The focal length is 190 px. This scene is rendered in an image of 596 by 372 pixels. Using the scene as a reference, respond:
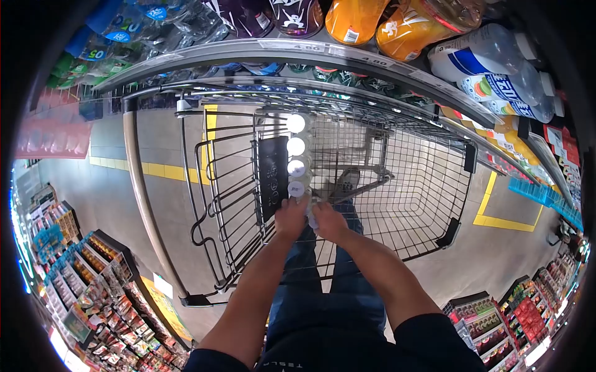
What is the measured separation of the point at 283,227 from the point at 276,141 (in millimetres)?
242

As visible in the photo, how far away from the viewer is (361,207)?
1.271 meters

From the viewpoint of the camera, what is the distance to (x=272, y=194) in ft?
1.727

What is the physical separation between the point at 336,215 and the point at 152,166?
4.534 feet

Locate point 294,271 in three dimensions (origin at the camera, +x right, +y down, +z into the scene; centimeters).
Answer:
(-4.0, 29.9, 70.2)

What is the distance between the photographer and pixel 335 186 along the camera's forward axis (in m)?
1.242

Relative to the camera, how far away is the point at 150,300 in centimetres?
209.3

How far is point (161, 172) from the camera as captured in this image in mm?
1170

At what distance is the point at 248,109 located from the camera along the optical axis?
3.354 ft

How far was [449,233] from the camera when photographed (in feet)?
1.469

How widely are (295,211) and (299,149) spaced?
0.561ft

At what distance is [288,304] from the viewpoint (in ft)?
1.512

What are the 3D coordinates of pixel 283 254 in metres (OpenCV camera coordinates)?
(-0.050, 0.145, 0.447)

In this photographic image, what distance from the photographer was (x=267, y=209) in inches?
20.27

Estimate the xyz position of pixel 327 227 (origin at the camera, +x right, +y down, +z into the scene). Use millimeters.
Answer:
(62, 88, 521)

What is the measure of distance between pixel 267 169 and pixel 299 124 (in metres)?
0.147
